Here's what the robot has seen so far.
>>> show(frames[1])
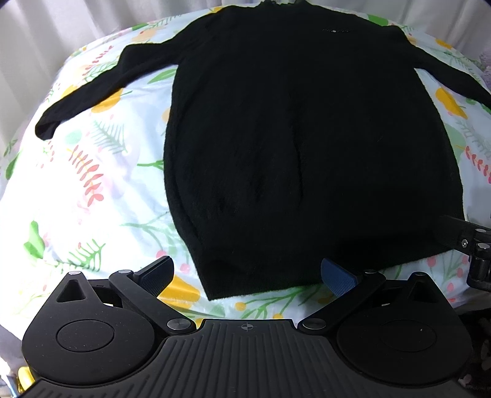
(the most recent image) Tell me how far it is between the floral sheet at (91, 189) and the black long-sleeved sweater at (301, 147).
about 11.2 inches

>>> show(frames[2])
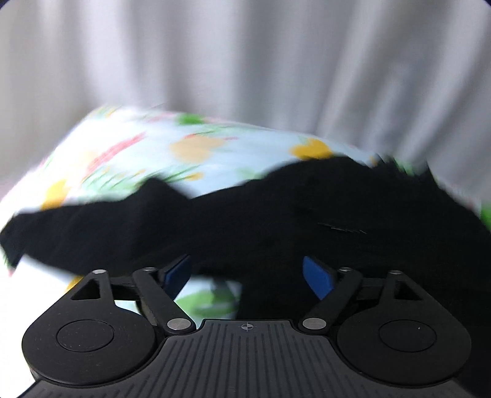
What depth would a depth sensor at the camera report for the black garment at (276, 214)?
about 9.7 inches

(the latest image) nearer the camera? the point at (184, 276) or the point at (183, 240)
the point at (184, 276)

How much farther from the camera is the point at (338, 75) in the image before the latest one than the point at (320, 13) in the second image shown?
2.4 inches

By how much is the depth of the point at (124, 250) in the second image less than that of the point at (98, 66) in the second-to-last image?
6.7 inches

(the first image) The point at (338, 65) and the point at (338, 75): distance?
about 0.9 inches

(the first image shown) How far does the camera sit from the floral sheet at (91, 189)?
about 10.7 inches

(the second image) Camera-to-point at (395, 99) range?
about 10.8 inches

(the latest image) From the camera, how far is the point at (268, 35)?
about 10.6 inches

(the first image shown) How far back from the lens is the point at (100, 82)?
about 14.1 inches

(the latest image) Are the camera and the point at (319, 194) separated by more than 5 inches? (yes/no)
yes

